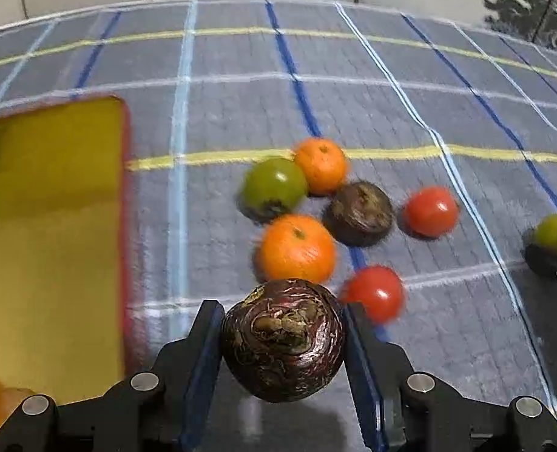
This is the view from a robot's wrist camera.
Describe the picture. A black gripper holds a dark, round, shiny fruit-like object above a grey striped cloth, with green, orange, red and brown round items and a tan container nearby.
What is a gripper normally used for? Grasping and picking up objects
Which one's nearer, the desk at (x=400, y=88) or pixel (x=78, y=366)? Pixel (x=78, y=366)
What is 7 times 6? 42
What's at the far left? A tan container with a reddish edge
